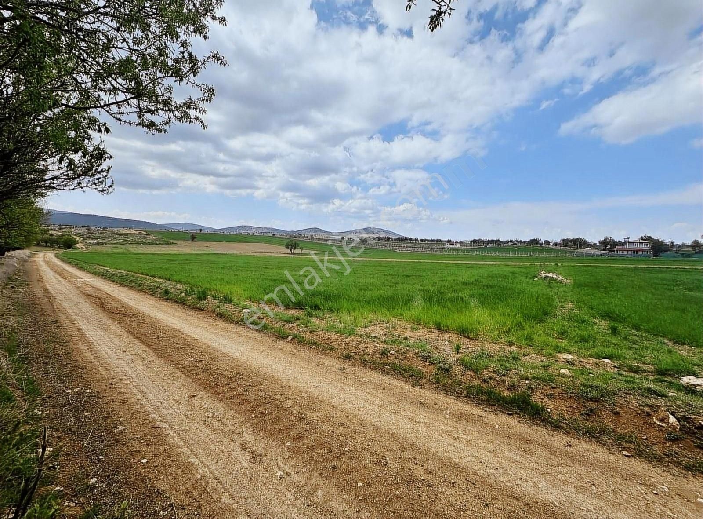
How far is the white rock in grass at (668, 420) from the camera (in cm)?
422.1
